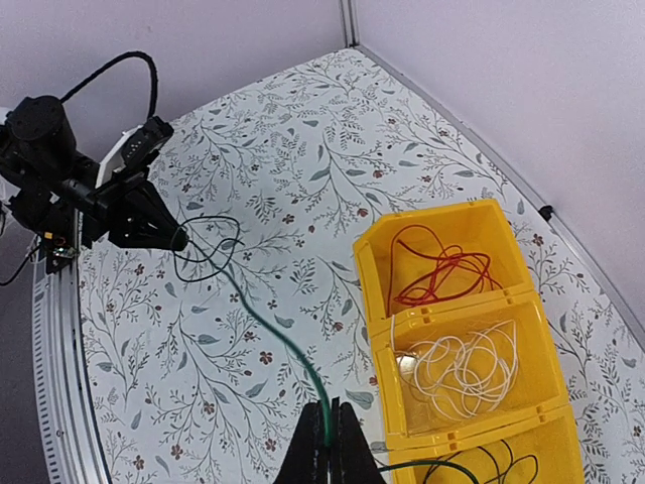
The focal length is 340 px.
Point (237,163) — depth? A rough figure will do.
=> 22in.
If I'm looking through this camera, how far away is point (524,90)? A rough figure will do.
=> 16in.
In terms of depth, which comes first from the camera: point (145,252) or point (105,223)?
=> Point (105,223).
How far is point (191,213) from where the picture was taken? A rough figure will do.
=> 21in.
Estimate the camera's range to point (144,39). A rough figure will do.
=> 22in.
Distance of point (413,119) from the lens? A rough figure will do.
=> 22in.
